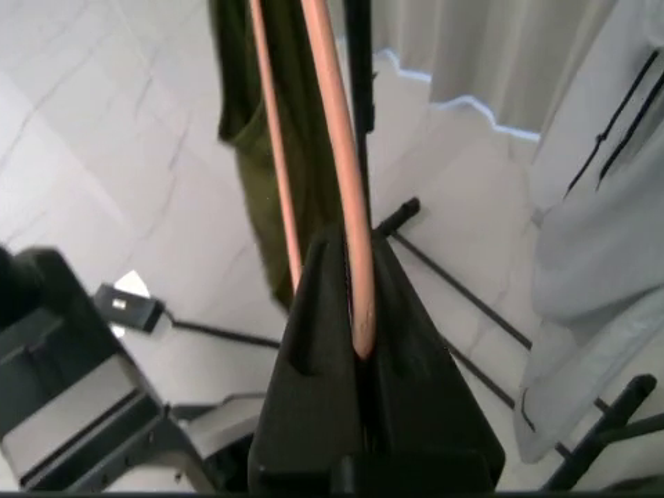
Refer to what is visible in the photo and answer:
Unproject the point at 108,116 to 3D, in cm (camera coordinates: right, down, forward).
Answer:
(-91.4, -54.1, 176.1)

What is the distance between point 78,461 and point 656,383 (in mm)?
1212

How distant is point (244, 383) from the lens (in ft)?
3.779

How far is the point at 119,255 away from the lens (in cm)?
139.4

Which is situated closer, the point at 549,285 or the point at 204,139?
the point at 549,285

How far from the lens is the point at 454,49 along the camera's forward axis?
1.432 meters

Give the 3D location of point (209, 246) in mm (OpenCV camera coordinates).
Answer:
(-388, -8, 1387)

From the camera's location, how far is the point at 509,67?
4.473 ft

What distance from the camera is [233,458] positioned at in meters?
0.852

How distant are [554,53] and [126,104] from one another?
1561 mm

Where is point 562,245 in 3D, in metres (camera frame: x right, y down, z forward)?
(0.284, -0.005, 0.565)

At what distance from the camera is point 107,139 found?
1.690 m

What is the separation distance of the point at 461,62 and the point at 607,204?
1.173 meters

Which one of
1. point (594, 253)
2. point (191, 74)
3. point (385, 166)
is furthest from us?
point (191, 74)

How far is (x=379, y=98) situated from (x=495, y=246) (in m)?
0.719

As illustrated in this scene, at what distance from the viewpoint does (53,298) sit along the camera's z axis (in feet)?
1.705

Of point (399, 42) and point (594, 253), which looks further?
point (399, 42)

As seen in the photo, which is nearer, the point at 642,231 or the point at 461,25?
the point at 642,231

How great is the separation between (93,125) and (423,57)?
1.313 meters

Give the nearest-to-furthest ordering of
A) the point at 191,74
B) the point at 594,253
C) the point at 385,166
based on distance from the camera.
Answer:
1. the point at 594,253
2. the point at 385,166
3. the point at 191,74

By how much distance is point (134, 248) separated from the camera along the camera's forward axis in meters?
1.404

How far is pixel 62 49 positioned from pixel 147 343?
5.493 feet

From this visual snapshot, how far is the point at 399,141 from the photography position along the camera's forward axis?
153.8 cm
